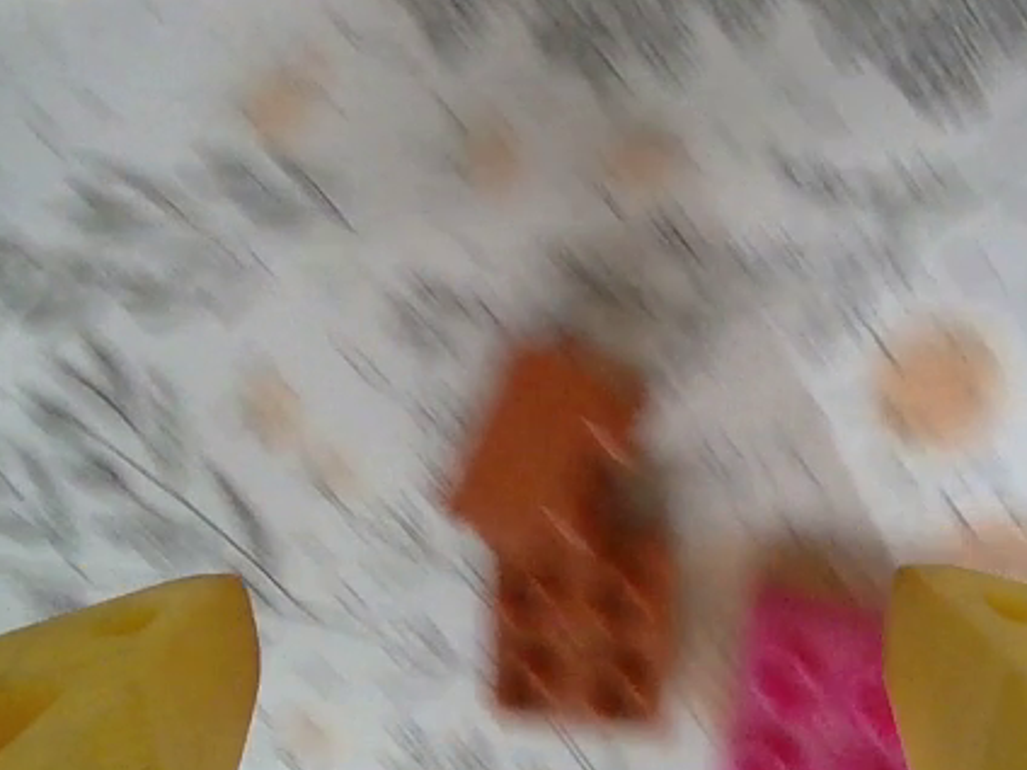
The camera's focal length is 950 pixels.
From the look of it, the brown bricks @ (558, 531) are 5.9 in from the camera.
Lengthwise, the brown bricks @ (558, 531) comes in at around 2.4 in.
The depth at the pink brick @ (819, 708) is 5.9 in.
